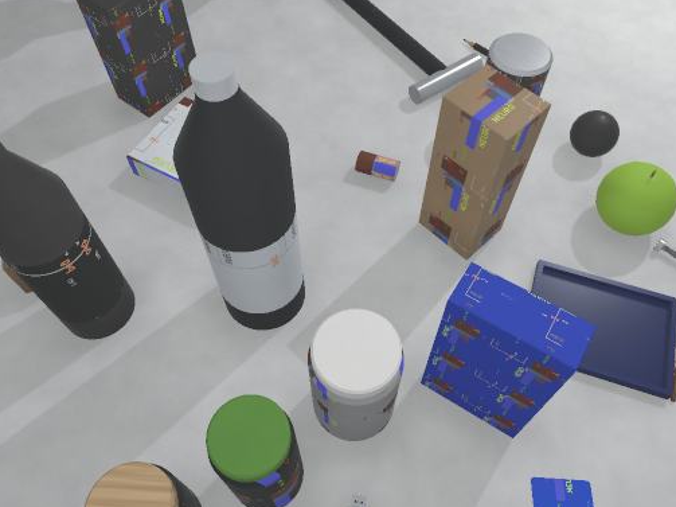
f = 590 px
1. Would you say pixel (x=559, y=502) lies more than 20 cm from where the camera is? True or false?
true
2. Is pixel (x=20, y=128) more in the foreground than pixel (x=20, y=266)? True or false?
false
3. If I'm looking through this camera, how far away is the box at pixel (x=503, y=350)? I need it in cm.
Roughly 44.8 cm from the viewpoint.
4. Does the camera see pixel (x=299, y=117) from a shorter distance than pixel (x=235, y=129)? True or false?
false
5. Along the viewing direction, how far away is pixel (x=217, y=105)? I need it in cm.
I'd say 39.3 cm.
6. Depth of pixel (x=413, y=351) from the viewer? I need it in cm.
Somewhere near 61.2 cm.
